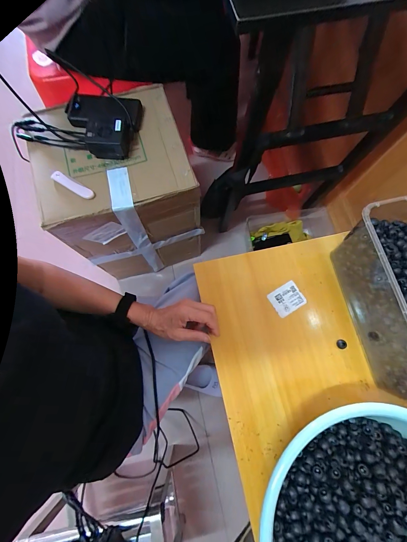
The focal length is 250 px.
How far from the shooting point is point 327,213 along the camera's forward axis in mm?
1054

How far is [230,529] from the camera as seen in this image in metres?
0.767

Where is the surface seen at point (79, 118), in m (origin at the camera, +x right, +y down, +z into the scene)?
(-0.263, -0.323, 0.523)

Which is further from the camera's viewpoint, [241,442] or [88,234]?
[88,234]

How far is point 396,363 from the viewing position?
1.191ft

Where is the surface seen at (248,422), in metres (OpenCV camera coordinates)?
(0.073, 0.246, 0.401)

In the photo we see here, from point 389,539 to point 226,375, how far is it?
27.6cm

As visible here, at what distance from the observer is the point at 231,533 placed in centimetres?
76.2

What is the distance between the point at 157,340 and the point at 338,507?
1.130 ft

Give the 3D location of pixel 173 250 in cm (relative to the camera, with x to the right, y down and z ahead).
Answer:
(-10.2, -7.0, 84.3)

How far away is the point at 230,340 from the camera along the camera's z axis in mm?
427

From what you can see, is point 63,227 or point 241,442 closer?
point 241,442

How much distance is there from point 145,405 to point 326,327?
355 mm

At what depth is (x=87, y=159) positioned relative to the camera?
0.532m

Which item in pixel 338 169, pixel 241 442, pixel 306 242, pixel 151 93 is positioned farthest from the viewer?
pixel 338 169

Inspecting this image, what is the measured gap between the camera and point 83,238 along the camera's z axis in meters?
0.584

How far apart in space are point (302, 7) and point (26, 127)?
1.788ft

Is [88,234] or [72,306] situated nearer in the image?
[72,306]

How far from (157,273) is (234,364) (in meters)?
0.611

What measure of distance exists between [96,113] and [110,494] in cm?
108.9

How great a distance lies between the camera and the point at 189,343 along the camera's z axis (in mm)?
478

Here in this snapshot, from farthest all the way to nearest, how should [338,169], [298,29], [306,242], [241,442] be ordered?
[338,169] → [306,242] → [241,442] → [298,29]

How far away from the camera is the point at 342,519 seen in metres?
0.311
